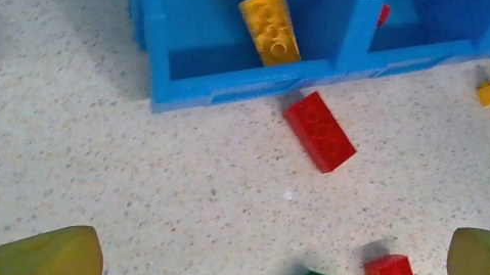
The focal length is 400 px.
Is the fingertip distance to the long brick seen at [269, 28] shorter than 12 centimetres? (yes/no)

No.

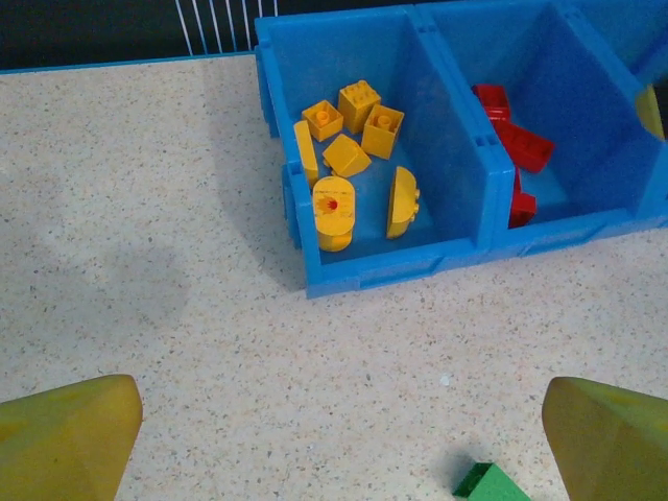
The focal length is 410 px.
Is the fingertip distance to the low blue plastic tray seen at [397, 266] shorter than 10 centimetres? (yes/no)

No.

